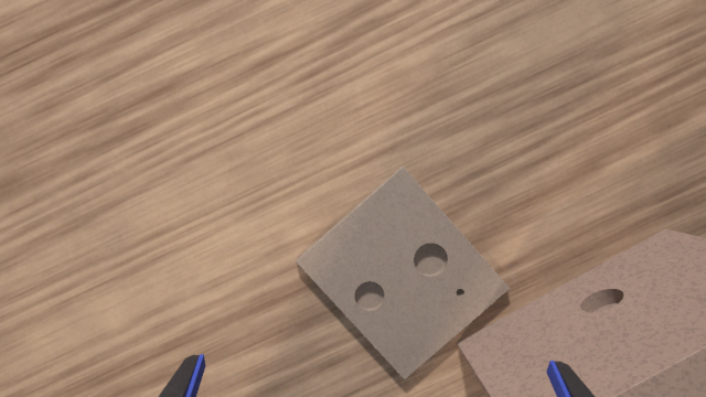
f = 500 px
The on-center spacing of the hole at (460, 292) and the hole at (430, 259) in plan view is 0.033 m.
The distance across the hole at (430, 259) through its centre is 0.025 m.
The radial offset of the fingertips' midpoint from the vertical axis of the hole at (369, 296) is 0.055 m.
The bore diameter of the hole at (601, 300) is 0.028 m.
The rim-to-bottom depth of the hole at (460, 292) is 0.005 m.
